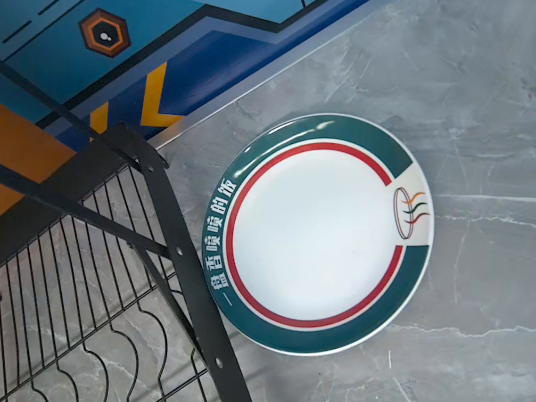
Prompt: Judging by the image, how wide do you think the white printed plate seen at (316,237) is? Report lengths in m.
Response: 0.197 metres

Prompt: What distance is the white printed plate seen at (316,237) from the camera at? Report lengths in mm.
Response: 315 millimetres

